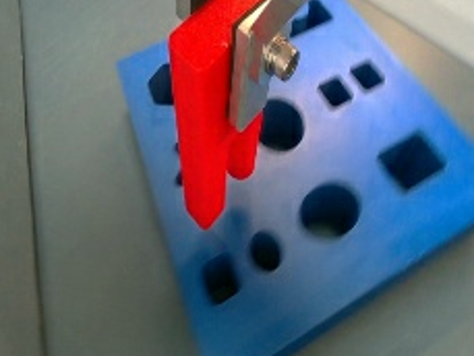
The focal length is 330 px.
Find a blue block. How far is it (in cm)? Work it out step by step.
Location: (361, 176)
Edge pixels: (164, 230), (455, 129)
Span in pixels = √((455 - 164)² + (230 - 129)²) = 308 px
Physical span ≈ 22.7 cm
Distance = focal length · physical span / span in pixels = 330 · 22.7 / 308 = 24.3 cm
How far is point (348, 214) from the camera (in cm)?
24.5
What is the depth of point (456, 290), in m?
0.241
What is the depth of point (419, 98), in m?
0.261
